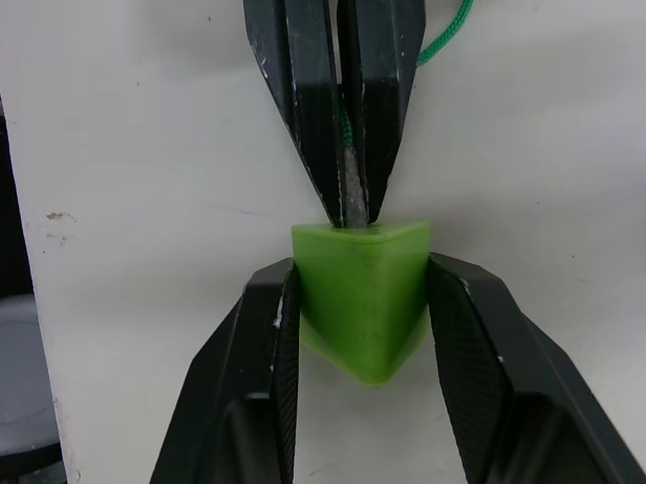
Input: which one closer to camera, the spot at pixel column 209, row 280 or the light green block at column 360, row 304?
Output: The light green block at column 360, row 304
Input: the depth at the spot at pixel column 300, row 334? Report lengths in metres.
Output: Approximately 0.097 meters
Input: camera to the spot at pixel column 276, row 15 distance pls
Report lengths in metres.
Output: Approximately 0.078 meters
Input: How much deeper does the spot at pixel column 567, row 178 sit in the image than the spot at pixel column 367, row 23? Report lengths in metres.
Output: Approximately 0.027 meters
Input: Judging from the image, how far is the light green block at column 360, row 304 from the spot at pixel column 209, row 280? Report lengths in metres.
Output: Approximately 0.044 meters
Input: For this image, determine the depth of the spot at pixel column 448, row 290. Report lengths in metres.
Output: Approximately 0.081 meters
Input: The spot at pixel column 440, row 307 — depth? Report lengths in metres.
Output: Approximately 0.085 meters
